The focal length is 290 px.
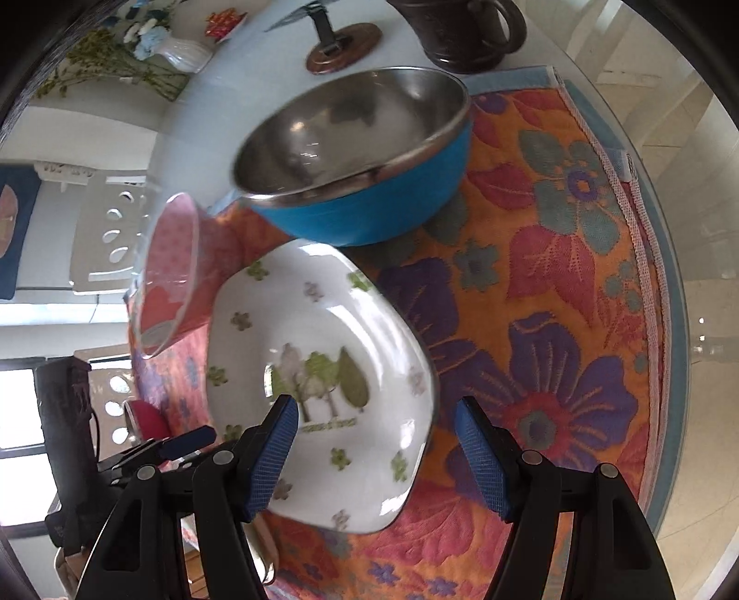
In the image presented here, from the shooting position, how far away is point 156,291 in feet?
0.753

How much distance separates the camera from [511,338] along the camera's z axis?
0.387 feet

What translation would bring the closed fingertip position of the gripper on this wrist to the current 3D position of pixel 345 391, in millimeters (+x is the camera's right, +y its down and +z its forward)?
(-15, 0, 32)

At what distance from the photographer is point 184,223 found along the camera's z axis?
21.3 centimetres

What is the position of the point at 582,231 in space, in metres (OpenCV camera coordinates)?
(0.096, -0.043, 0.098)

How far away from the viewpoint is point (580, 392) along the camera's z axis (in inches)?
3.97

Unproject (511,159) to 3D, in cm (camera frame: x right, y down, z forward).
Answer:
(7.1, -8.5, 11.4)

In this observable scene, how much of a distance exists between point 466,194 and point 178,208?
231 millimetres

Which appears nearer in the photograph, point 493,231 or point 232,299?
point 493,231

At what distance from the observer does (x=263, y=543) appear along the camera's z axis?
0.662 feet

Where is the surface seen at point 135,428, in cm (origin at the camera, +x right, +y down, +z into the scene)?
(-31.7, 13.6, 27.4)

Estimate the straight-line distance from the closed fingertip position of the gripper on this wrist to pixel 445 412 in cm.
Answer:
3.7

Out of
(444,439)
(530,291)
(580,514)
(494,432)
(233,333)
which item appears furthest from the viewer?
(233,333)

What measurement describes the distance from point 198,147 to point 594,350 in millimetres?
478

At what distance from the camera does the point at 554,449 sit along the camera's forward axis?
0.105 metres

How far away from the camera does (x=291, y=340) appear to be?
17.9 centimetres

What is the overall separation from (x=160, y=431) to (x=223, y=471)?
14.38 inches

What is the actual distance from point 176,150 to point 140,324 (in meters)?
0.366

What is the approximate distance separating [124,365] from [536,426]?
2.491 feet

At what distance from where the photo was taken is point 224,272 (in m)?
0.192

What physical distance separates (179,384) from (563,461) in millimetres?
367

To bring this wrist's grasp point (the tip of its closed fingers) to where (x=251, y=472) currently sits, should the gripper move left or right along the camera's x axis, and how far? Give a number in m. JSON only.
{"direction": "left", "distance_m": 0.035}

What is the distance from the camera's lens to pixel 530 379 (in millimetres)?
113

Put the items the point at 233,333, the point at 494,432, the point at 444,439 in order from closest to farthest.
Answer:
the point at 494,432
the point at 444,439
the point at 233,333

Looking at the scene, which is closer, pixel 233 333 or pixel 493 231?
pixel 493 231

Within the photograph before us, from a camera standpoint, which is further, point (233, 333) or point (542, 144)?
point (233, 333)

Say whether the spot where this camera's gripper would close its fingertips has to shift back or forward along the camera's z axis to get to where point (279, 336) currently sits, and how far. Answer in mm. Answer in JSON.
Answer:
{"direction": "forward", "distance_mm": 54}
